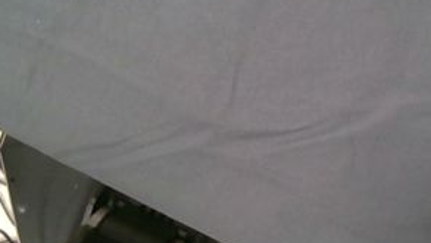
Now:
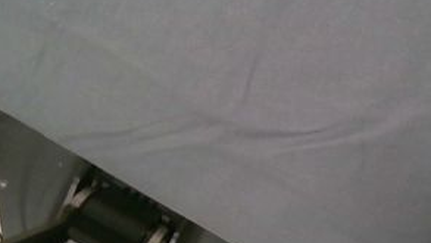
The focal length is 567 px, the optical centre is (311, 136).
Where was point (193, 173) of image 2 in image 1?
[187, 178]
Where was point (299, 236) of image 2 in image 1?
[296, 234]
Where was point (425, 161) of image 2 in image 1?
[415, 150]
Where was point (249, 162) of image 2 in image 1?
[240, 164]
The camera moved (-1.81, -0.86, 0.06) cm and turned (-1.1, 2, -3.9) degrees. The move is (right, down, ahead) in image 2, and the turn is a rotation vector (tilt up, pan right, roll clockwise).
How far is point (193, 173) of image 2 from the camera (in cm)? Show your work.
Match in image 1: (187, 178)
Lens distortion: small
Without the rotation = (187, 178) rotated by (1.1, -2, 3.9) degrees = (164, 158)
Shift in x = 164 - 193 = -29 px
Pixels from centre = 164 - 311 = -147 px
Depth = (focal length * move right - pixels from centre * move ahead) / shift = (567 * (-1.81) - (-147) * 0.06) / (-29) = (-1026.27 - (-8.82)) / (-29) = -1017.45 / (-29) = 35.1 cm
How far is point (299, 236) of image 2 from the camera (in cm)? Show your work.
Match in image 1: (296, 234)
Lens distortion: small
Without the rotation = (296, 234) rotated by (1.1, -2, 3.9) degrees = (270, 221)
Shift in x = 270 - 299 = -29 px
Pixels from centre = 270 - 311 = -41 px
Depth = (focal length * move right - pixels from centre * move ahead) / shift = (567 * (-1.81) - (-41) * 0.06) / (-29) = (-1026.27 - (-2.46)) / (-29) = -1023.81 / (-29) = 35.3 cm
